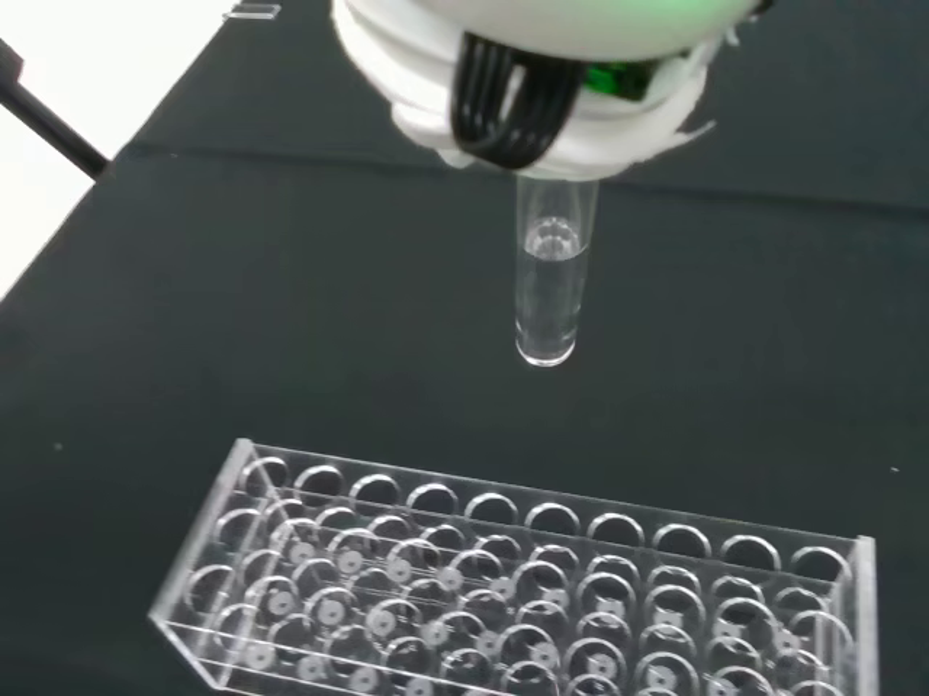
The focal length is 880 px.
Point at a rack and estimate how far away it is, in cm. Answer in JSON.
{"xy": [523, 582], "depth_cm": 39.1}
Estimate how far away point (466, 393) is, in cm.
46.8
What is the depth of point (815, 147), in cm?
57.3
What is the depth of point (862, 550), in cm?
32.3
